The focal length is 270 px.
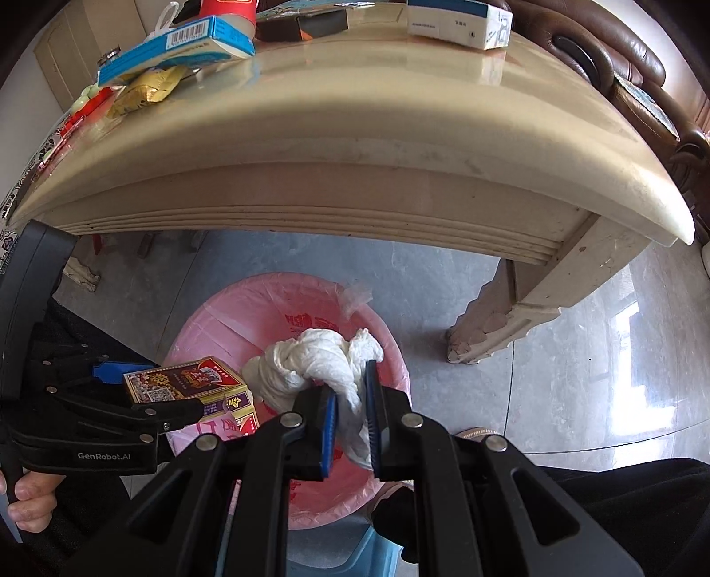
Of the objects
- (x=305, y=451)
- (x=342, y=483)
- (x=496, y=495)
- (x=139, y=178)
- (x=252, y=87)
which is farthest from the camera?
(x=342, y=483)

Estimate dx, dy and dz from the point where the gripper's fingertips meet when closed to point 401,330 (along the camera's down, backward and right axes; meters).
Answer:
(0.024, -0.393, 0.096)

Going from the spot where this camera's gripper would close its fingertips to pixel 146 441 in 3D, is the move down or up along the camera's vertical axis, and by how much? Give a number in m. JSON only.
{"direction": "down", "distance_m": 0.026}

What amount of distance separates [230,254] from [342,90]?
24.52 inches

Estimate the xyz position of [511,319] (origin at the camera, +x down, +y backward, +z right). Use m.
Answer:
(0.021, -0.259, 0.174)

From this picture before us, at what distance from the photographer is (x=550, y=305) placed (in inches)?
8.41

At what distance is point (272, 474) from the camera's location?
0.06 meters

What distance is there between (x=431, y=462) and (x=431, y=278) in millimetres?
532

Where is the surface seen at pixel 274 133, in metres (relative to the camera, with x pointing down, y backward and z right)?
(-0.073, -0.100, -0.034)

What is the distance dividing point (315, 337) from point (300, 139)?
8.6 centimetres

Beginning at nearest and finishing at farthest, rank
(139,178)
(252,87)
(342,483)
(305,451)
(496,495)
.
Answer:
(496,495)
(305,451)
(252,87)
(139,178)
(342,483)

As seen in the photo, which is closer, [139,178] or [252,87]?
[252,87]

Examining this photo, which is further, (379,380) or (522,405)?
(522,405)

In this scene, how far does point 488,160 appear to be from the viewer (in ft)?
0.30

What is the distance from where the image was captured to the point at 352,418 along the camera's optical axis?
103 mm

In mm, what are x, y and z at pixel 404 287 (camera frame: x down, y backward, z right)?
(-26, -559, 109)

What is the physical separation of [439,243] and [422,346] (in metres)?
0.36

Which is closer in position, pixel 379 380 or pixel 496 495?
pixel 496 495

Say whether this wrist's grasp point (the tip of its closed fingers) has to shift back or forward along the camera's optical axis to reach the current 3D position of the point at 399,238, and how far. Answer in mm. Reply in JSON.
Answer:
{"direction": "forward", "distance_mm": 55}

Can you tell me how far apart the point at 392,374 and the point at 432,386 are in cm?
28.6

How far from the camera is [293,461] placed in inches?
2.59

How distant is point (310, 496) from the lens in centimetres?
22.3

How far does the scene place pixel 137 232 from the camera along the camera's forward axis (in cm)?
72.5

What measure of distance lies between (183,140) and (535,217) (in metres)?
0.20

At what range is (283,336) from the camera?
0.38 metres

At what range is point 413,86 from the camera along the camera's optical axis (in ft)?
0.28

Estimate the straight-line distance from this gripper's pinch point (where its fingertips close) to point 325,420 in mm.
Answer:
49
